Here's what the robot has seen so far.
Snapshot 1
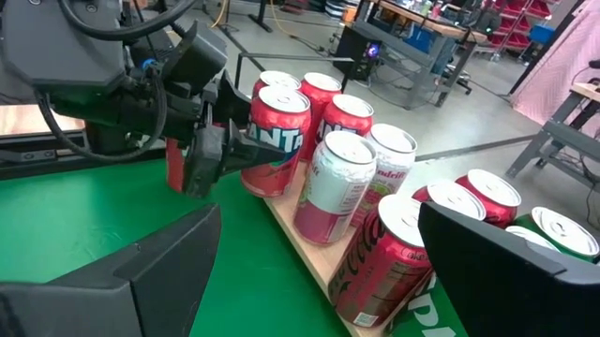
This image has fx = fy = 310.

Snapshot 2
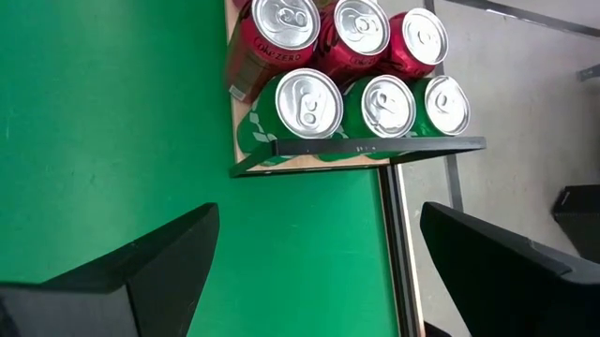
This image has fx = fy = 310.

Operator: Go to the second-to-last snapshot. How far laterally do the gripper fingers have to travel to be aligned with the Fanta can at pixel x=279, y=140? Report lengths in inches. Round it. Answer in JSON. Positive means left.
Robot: {"left_in": 1}
